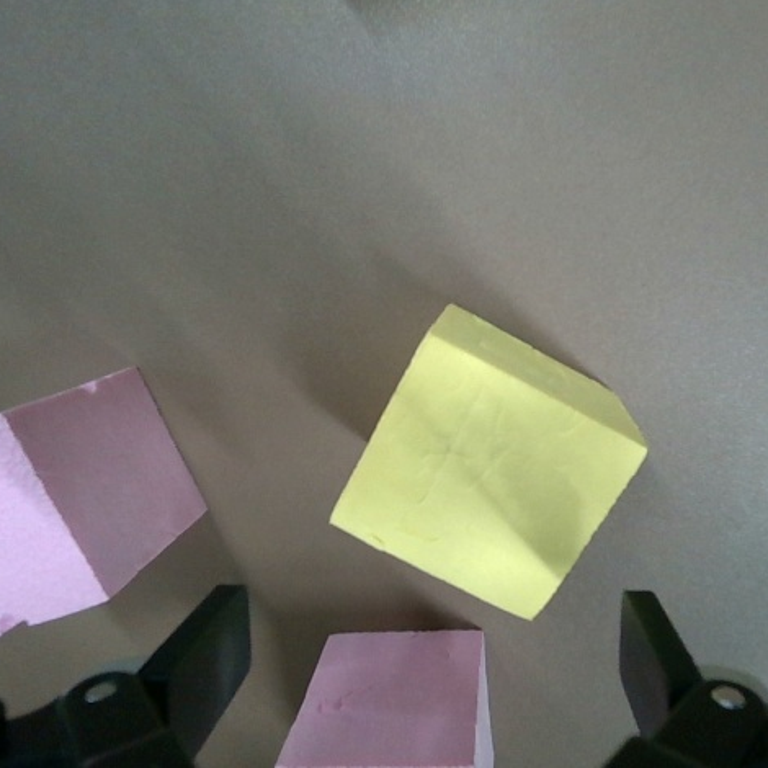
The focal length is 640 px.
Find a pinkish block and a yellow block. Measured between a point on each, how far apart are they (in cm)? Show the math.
Pinkish block: pixel (392, 703), depth ~ 20.9 cm
Yellow block: pixel (487, 458), depth ~ 16.1 cm
Offset in the image plane ~ 9.2 cm
Depth offset = 20.9 - 16.1 = 4.8 cm
Total distance = sqrt(offset in the image plane**2 + depth offset**2) = sqrt(9.2**2 + 4.8**2) = 10.4 cm
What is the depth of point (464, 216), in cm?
20.5
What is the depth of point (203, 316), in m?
0.218
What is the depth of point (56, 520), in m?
0.172
